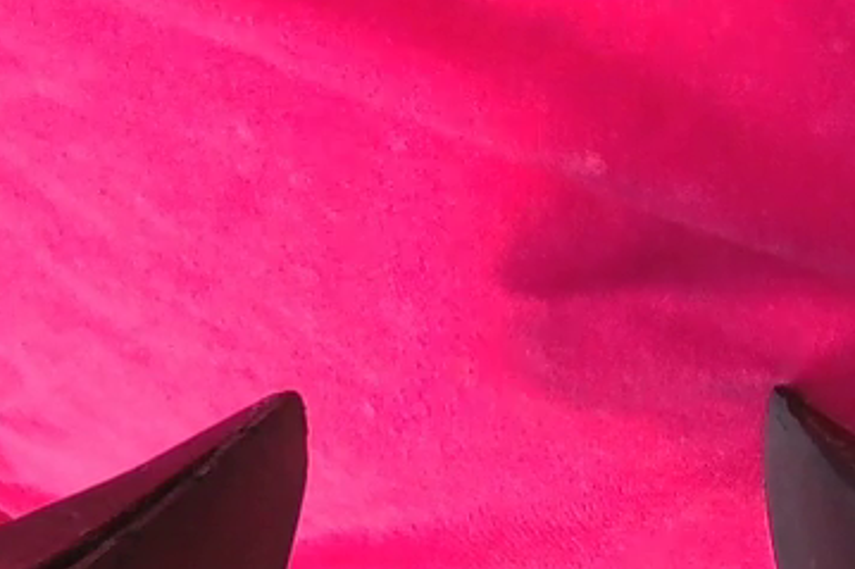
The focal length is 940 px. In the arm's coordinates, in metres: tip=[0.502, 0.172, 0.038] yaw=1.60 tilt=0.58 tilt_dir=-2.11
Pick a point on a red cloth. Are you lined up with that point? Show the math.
Red cloth: pixel (522, 98)
Spot straight below the gripper: (584, 355)
Error right in the image ~ -0.010 m
Error up in the image ~ 0.044 m
Image right, in the arm's axes = (cos(yaw), sin(yaw)) = (cos(1.60), sin(1.60)) = (-0.029, 1.000)
Image up, in the arm's axes = (-sin(yaw), cos(yaw)) = (-1.000, -0.029)
Move = error right * image right + error up * image up = -0.010 * (-0.029, 1.000) + 0.044 * (-1.000, -0.029) = (-0.044, -0.011) m
New position = tip + move = (0.502, 0.172) + (-0.044, -0.011) = (0.458, 0.161) m
Length of the move = sqrt((-0.044)**2 + (-0.011)**2) = 0.045 m
Lined up (within 0.02 m)? 0.045 >= 0.02, so no
